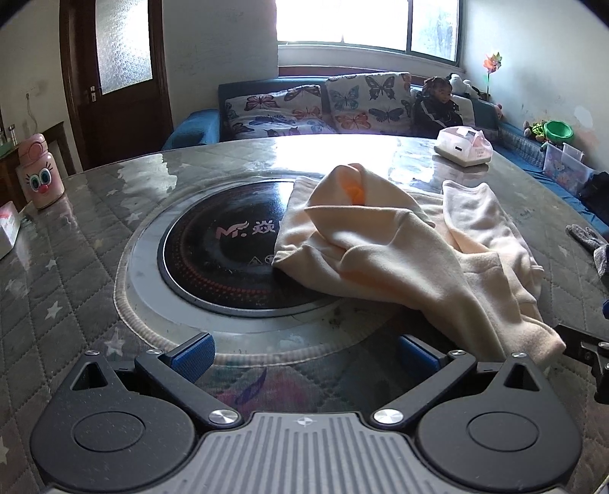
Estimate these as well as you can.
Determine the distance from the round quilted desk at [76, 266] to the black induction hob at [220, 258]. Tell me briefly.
Around 18.3cm.
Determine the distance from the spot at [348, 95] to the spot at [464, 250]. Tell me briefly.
Around 173.7cm.
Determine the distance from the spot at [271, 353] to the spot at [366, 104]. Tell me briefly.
Around 185.1cm.
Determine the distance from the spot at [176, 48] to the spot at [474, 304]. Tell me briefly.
Around 211.5cm.
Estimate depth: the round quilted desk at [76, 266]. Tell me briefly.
Maybe 24.4cm.
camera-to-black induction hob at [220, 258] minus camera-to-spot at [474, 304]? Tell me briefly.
By about 12.3cm.
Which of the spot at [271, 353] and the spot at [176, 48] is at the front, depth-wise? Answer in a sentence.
That's the spot at [271, 353].
